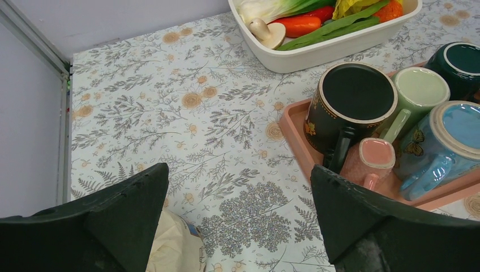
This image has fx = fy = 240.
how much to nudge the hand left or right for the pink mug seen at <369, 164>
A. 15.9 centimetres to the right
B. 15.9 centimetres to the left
A
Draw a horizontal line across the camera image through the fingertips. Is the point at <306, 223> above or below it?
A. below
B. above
A
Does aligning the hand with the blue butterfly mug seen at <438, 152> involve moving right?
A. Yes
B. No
A
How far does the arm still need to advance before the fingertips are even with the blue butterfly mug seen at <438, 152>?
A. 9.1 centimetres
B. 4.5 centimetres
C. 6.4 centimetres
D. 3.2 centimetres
A
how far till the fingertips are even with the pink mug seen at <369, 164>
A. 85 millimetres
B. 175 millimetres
A
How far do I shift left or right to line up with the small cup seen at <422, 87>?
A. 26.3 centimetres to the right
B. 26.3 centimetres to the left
A
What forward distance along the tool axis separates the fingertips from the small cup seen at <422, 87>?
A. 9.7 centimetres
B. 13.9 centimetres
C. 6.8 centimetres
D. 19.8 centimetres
D
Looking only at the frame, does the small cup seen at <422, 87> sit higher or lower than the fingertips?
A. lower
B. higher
B
